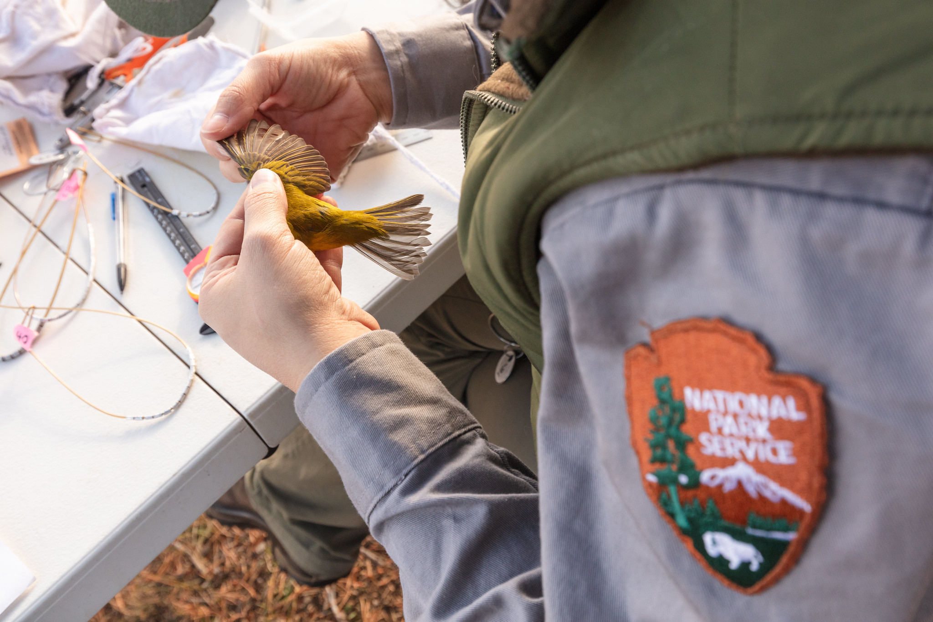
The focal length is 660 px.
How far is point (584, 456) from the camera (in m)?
0.239
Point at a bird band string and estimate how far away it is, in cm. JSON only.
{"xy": [156, 154], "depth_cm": 53.2}
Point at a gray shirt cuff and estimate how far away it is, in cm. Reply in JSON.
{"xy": [377, 414], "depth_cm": 31.6}
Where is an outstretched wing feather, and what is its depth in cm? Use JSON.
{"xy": [278, 150], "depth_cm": 40.3}
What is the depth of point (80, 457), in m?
0.396
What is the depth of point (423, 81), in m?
0.455
